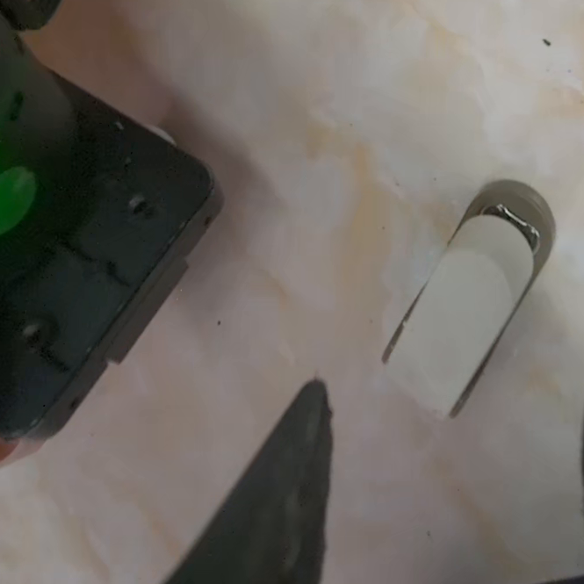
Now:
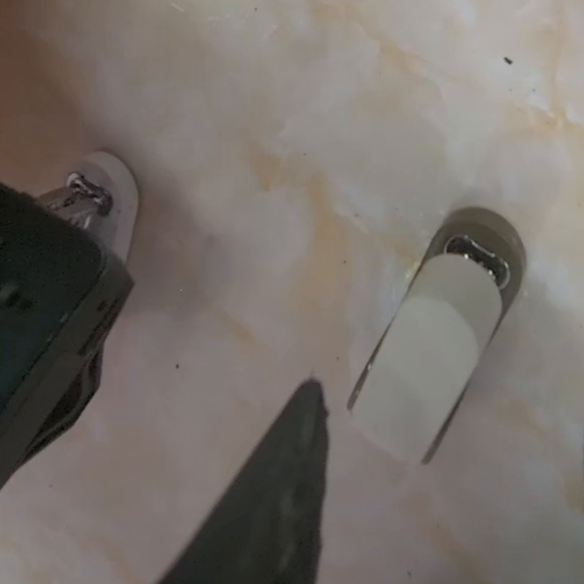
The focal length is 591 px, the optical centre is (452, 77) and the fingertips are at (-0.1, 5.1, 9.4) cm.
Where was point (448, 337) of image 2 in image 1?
[484, 293]
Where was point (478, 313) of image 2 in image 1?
[515, 269]
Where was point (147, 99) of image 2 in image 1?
[210, 69]
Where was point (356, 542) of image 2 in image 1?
[381, 501]
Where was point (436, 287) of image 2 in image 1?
[477, 241]
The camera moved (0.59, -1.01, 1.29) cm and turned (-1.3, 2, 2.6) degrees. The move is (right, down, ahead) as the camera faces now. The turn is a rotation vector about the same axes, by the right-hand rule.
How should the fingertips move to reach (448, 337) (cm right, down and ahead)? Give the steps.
Same point in image 1: (484, 293)
Lens distortion: small
With the camera's turn undone = (484, 293) rotated by (1.3, -2, -2.6) degrees = (473, 276)
Disparity in y = 276 - 337 = -61 px
Pixels from centre = 276 - 77 = 199 px
Depth = (focal length * move down - pixels from centre * move ahead) / disparity = (591 * (-1.01) - 199 * 1.29) / (-61) = (-596.91 - 256.71) / (-61) = -853.62 / (-61) = 14.0 cm
Right of the camera ~ -0.1 cm
Down from the camera ~ 5.8 cm
From the fingertips = (right, down, depth) - fingertips = (-0.1, 5.8, 14.0) - (-0.1, 5.1, 9.4) = (0.0, 0.7, 4.6) cm
Would the fingertips close on that exact spot? no
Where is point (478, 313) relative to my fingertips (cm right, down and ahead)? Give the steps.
Same point in image 1: (515, 269)
Lens distortion: small
With the camera's turn undone = (515, 269) rotated by (1.3, -2, -2.6) degrees = (502, 251)
Disparity in y = 251 - 313 = -62 px
Pixels from centre = 251 - 77 = 174 px
Depth = (focal length * move down - pixels from centre * move ahead) / disparity = (591 * (-1.01) - 174 * 1.29) / (-62) = (-596.91 - 224.46) / (-62) = -821.37 / (-62) = 13.2 cm
Right of the camera ~ 0.6 cm
Down from the camera ~ 4.9 cm
From the fingertips = (right, down, depth) - fingertips = (0.6, 4.9, 13.2) - (-0.1, 5.1, 9.4) = (0.7, -0.2, 3.8) cm
Would the fingertips close on that exact spot? no
